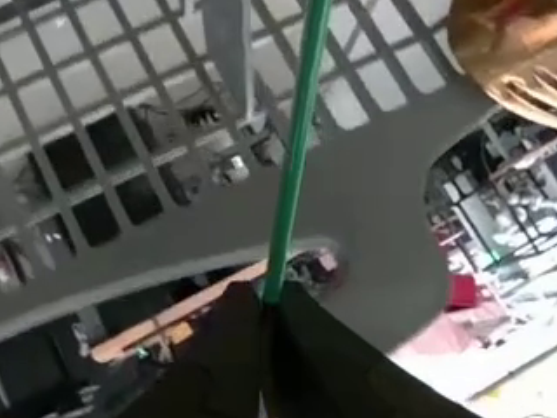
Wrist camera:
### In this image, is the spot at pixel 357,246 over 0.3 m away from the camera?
no

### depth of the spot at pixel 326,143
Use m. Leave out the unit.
0.145

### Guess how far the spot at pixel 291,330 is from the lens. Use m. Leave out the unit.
0.082

